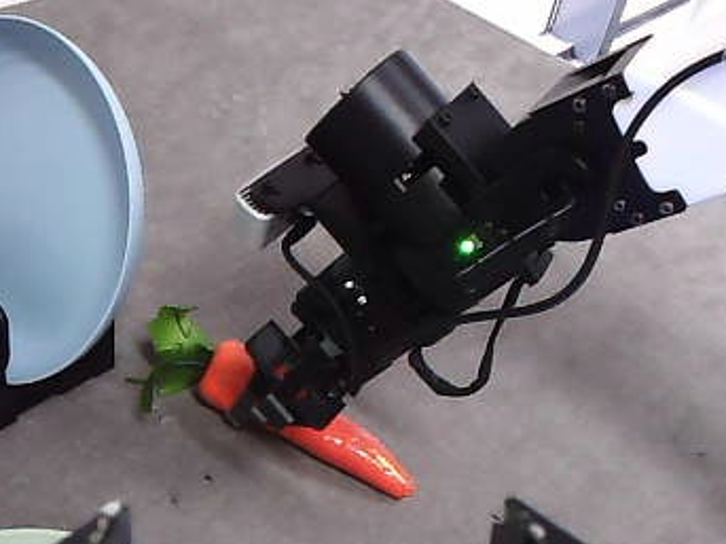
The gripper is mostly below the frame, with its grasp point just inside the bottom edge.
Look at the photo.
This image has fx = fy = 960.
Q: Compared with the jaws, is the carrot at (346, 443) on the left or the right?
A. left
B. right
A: B
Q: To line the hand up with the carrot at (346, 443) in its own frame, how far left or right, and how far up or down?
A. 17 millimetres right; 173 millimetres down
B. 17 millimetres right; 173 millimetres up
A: A
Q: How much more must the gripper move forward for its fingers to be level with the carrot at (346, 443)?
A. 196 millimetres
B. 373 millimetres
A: B
